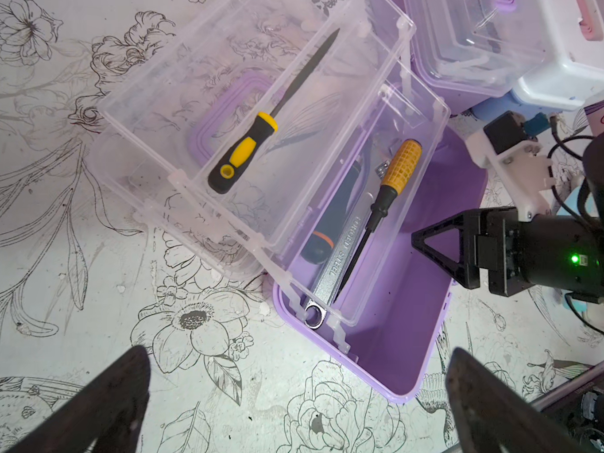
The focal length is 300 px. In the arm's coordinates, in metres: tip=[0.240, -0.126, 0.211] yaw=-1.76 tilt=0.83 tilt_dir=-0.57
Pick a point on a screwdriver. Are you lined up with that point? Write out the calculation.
Screwdriver: at (232, 164)
Going straight down, the gripper lands at: (219, 314)
Offset right in the image ≈ -0.012 m (measured in the arm's xy plane; from this camera angle, the point appears right of the landing spot)
Offset up in the image ≈ 0.100 m
Image right, in the arm's axes = (cos(yaw), sin(yaw)) = (cos(-1.76), sin(-1.76)) = (-0.188, -0.982)
Image up, in the arm's axes = (-sin(yaw), cos(yaw)) = (0.982, -0.188)
Move = offset right × image right + offset up × image up = -0.012 × (-0.188, -0.982) + 0.100 × (0.982, -0.188) = (0.100, -0.007) m
Target = tip + move = (0.240, -0.126) + (0.100, -0.007) = (0.340, -0.133) m
Length of the move = √(0.100² + (-0.007)²) = 0.100 m
Lined up (within 0.02 m)? 0.100 ≥ 0.02, so no
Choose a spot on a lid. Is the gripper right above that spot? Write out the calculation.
Lid: at (477, 44)
Going straight down, the gripper lands at: (219, 314)
Offset right in the image ≈ 0.240 m
Offset up in the image ≈ 0.259 m
Image right, in the arm's axes = (cos(yaw), sin(yaw)) = (cos(-1.76), sin(-1.76)) = (-0.188, -0.982)
Image up, in the arm's axes = (-sin(yaw), cos(yaw)) = (0.982, -0.188)
Move = offset right × image right + offset up × image up = 0.240 × (-0.188, -0.982) + 0.259 × (0.982, -0.188) = (0.209, -0.284) m
Target = tip + move = (0.240, -0.126) + (0.209, -0.284) = (0.449, -0.410) m
Length of the move = √(0.209² + (-0.284)²) = 0.353 m
Lined up (within 0.02 m)? 0.353 ≥ 0.02, so no
